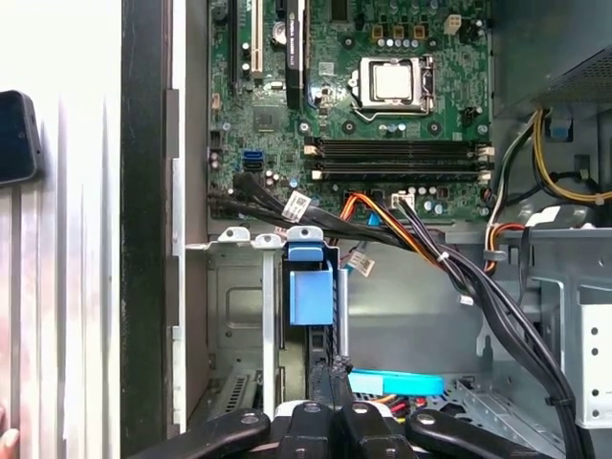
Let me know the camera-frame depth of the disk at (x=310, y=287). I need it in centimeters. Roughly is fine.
I'd estimate 18 cm.
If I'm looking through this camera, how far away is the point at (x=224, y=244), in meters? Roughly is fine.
0.19 m or so.
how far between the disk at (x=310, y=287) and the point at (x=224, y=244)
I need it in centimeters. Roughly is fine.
Somewhere around 5 cm.
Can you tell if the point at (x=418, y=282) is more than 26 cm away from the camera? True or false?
true
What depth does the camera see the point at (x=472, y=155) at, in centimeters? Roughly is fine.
Roughly 32 cm.
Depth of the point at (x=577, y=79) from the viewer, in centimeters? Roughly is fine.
Estimated at 26 cm.
